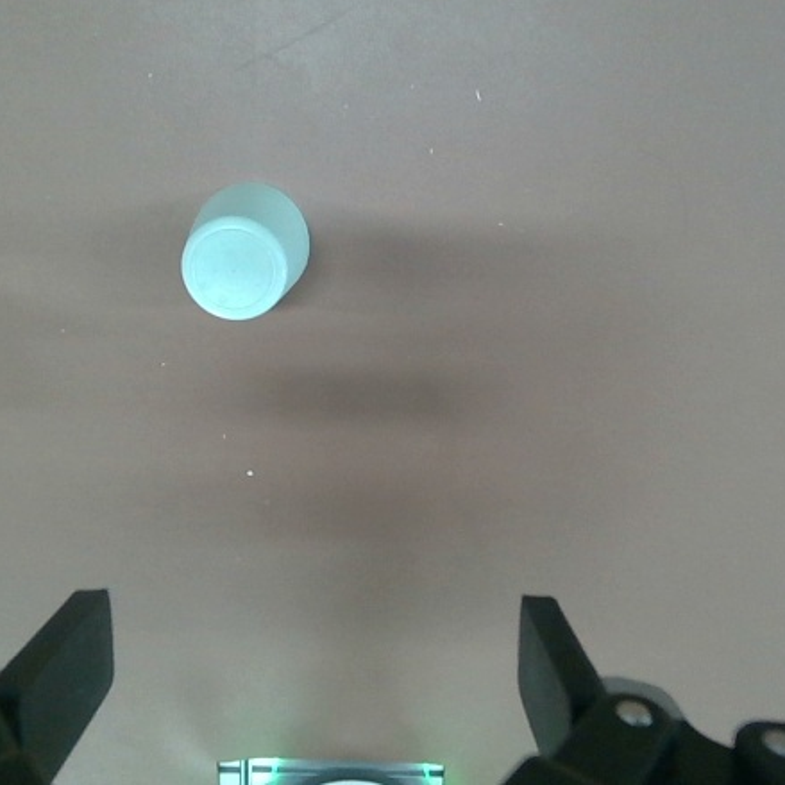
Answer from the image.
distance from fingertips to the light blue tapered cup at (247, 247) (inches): 9.4
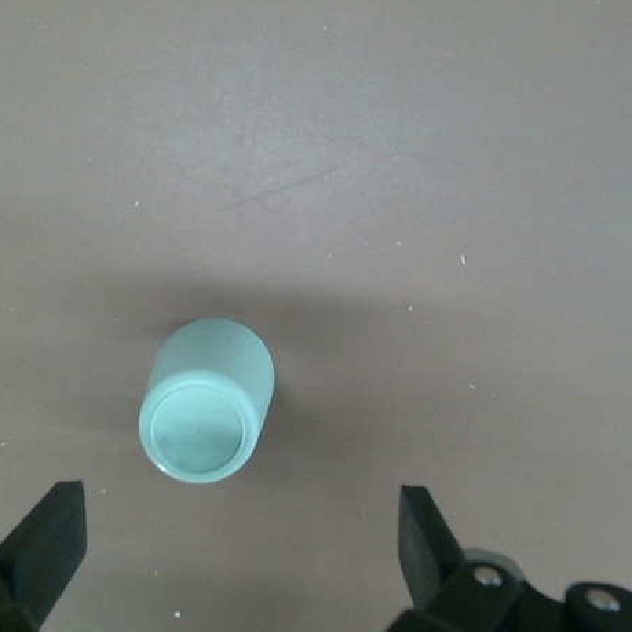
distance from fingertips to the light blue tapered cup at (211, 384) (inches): 3.4
